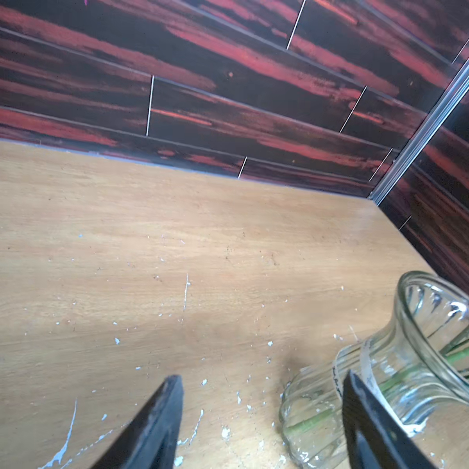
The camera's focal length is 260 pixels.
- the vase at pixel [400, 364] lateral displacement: 4 inches right
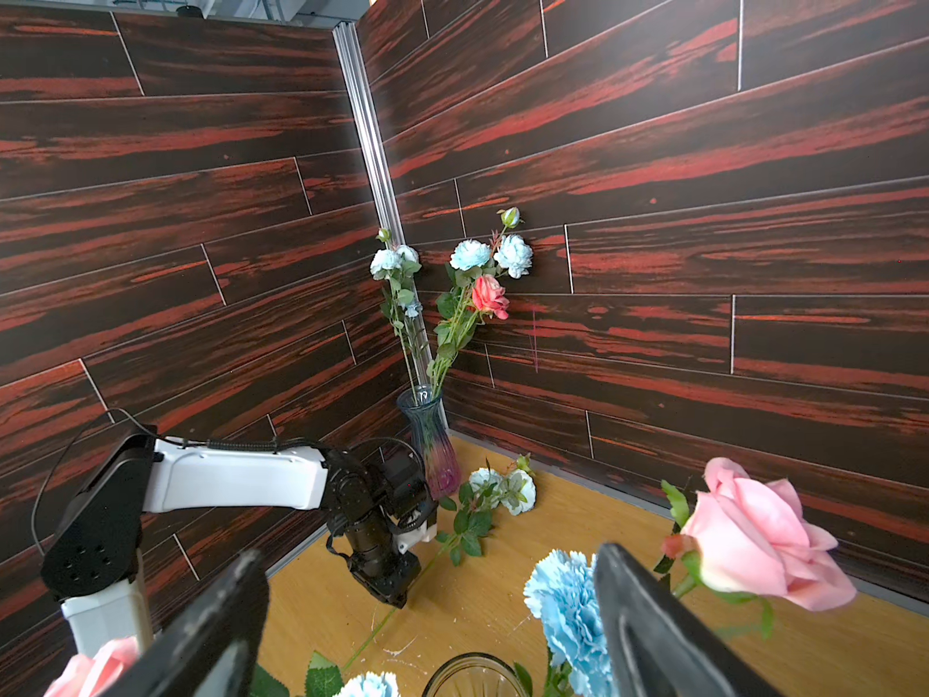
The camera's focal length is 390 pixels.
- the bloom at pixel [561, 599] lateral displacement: 3 inches right
